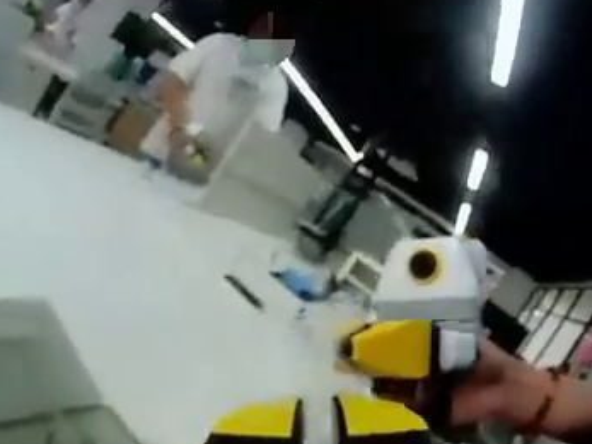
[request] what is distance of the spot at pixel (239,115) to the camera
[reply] Looks like 62.1 in.
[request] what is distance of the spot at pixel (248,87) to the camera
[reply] Looks like 61.8 in.
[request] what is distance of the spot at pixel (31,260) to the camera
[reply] Looks like 14.7 in.
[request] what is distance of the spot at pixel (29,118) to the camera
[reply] Looks like 33.1 in.
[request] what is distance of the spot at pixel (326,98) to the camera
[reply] Looks like 200.4 in.
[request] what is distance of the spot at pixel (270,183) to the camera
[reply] Looks like 57.2 in.
